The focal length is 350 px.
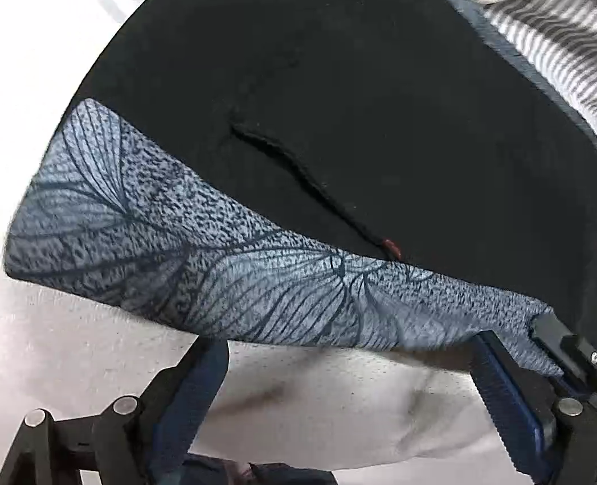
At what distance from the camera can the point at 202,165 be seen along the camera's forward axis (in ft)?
0.48

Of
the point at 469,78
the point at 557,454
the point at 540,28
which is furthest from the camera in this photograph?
the point at 540,28

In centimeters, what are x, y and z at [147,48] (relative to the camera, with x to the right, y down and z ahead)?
(-7.5, -9.0, 13.7)

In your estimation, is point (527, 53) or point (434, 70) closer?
point (434, 70)

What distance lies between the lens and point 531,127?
0.878 feet

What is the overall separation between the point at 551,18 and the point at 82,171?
20.61 inches

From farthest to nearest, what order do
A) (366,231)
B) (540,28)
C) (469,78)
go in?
(540,28), (469,78), (366,231)

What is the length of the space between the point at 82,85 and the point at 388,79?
173 millimetres

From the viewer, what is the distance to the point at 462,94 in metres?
0.23

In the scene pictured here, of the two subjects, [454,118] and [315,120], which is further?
[454,118]

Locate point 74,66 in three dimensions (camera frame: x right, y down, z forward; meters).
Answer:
(-0.114, -0.083, 0.131)

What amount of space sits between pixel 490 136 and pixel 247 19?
0.20 m

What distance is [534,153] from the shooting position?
0.26 m

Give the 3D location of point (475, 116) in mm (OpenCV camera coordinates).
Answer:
(132, -96, 230)

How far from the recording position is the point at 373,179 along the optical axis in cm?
18.2

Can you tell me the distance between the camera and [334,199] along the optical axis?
17.0 centimetres

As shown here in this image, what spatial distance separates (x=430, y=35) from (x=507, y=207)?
0.15 meters

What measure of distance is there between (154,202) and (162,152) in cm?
2.2

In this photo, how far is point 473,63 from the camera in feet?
0.80

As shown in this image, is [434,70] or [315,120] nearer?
[315,120]

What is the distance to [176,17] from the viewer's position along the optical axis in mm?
144

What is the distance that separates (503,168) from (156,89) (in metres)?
0.24

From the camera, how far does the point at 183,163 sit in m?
0.14
